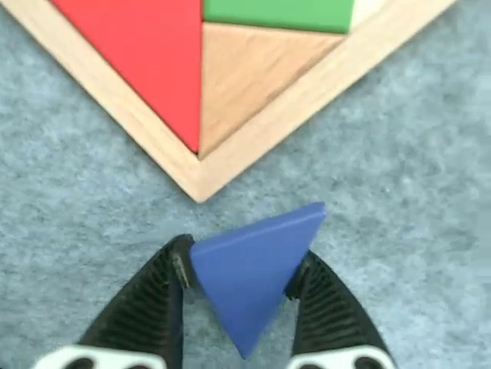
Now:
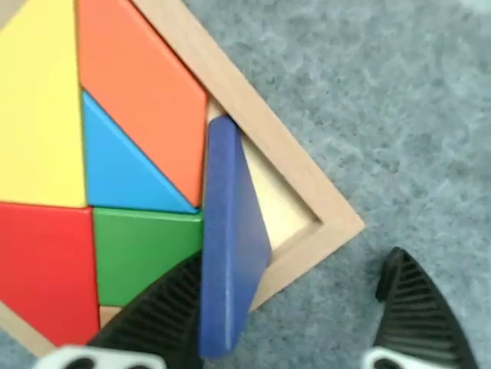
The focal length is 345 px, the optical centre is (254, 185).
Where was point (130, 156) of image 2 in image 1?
out of view
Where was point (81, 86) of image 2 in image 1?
out of view
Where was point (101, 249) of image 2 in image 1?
out of view
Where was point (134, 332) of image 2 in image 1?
on the gripper
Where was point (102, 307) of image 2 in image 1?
[202, 24]
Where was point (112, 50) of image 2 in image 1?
out of view
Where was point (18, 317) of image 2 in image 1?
[84, 49]
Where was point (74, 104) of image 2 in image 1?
out of view
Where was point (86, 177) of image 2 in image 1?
out of view
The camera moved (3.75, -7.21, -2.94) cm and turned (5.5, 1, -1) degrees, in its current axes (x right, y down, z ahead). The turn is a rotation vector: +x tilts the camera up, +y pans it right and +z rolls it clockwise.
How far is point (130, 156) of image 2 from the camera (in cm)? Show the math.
In image 1: out of view, so can't triangulate
Estimated depth ≈ 10.1 cm
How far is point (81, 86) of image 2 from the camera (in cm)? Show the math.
In image 1: out of view, so can't triangulate
Estimated depth ≈ 9.7 cm
